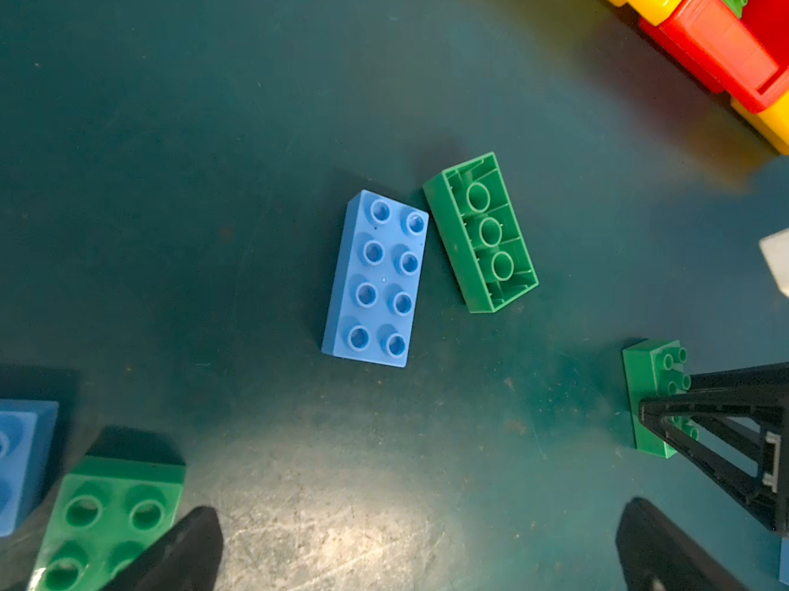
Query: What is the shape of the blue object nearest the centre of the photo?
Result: A rectangular block
Query: For the fingertips to meet the blue brick @ (375, 278), what sideways, vertical and forward/back shift is required?
Result: Left 1.4 cm, up 2.0 cm, forward 8.5 cm.
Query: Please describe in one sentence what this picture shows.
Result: Blue and green toy bricks are spread over a dark, glossy surface, with a black gripper at the right holding one green brick and red and yellow plastic pieces in the upper right corner.
Query: Work out how much the end effector should move sideways and vertically to point at the upturned green brick @ (482, 232).
Result: Right 3.6 cm, up 2.6 cm.
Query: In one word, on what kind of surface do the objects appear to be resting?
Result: Tabletop
Query: What's the depth of the upturned green brick @ (482, 232) in this frame?
Result: 19.2 cm.
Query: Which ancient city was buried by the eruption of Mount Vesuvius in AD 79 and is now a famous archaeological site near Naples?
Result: The city was Pompeii.
